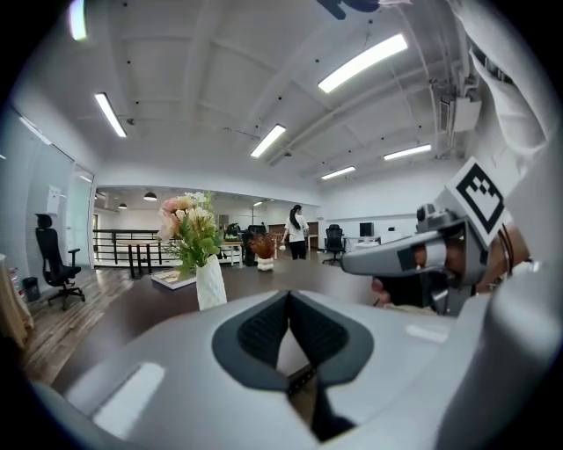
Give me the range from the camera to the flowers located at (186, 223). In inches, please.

Approx. 9.2 in.

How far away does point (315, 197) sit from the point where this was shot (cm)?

Approx. 558.9 cm.

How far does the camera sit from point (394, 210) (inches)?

Approx. 144.1 in.

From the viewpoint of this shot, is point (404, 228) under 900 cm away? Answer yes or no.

Yes.

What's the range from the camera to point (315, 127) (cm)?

Approx. 274.8 cm.

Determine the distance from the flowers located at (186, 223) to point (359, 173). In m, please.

Approx. 5.343 m.

